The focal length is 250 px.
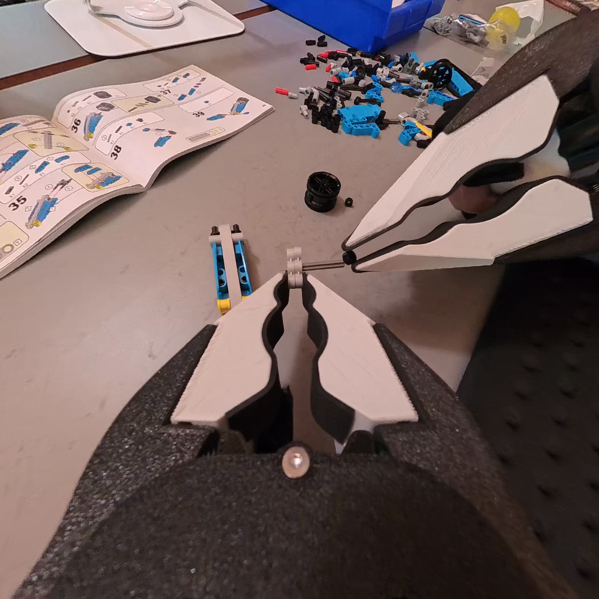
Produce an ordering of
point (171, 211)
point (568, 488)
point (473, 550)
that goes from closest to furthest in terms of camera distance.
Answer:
point (473, 550), point (568, 488), point (171, 211)

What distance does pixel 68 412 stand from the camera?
14.1 centimetres

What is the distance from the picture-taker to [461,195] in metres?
0.172

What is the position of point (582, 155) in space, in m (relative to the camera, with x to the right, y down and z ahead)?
(0.126, -0.064, 0.112)

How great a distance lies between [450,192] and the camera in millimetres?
114

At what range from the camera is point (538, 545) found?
0.123 m

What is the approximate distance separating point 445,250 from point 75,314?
0.735 ft

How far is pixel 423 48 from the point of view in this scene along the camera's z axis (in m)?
0.436

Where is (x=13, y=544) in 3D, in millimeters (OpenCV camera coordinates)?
(-132, 113, 116)

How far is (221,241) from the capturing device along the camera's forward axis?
17.8 cm

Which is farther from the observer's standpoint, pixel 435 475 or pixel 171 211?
pixel 171 211

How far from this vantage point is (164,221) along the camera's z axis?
0.208 m

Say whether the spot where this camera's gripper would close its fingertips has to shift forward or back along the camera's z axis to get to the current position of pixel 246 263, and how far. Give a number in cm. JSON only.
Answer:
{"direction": "forward", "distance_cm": 3.0}

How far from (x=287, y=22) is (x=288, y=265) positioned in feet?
1.716

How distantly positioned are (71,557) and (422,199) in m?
0.150

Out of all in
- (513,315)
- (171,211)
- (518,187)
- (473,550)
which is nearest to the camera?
(473,550)

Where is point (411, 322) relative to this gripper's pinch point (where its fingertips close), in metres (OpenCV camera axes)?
(0.087, 0.032, 0.042)

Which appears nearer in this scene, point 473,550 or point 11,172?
point 473,550

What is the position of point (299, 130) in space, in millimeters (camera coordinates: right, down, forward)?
(1, -193, 287)

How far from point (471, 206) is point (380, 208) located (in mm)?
92

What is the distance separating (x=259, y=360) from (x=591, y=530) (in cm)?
19.8

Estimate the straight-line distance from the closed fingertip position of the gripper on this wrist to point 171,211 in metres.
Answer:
0.138

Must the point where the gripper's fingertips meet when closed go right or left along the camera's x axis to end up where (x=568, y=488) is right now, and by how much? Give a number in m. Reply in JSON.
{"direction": "right", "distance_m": 0.147}

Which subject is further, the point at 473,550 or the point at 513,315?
the point at 513,315

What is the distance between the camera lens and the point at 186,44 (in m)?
0.342

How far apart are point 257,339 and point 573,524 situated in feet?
0.627

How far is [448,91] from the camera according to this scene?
0.378 metres
